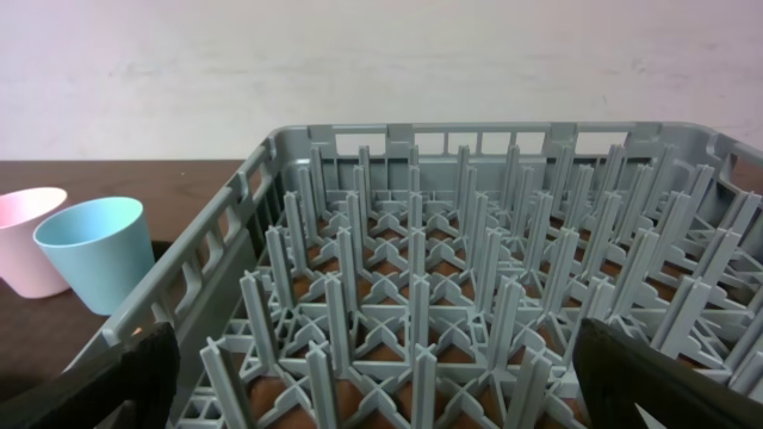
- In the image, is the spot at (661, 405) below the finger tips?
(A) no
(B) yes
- B
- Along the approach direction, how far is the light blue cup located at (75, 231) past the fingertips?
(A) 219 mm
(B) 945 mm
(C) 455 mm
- A
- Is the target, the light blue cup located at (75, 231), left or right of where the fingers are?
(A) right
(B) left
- B
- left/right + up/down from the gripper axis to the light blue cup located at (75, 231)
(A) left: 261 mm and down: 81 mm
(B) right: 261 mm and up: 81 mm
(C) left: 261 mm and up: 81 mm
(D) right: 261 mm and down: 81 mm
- A
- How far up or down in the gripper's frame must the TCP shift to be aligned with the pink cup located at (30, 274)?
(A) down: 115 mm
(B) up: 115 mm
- A
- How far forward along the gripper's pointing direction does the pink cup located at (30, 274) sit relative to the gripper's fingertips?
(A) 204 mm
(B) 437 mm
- A
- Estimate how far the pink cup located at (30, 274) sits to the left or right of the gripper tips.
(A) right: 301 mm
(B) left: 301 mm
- B
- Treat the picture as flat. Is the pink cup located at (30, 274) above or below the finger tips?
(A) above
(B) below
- A
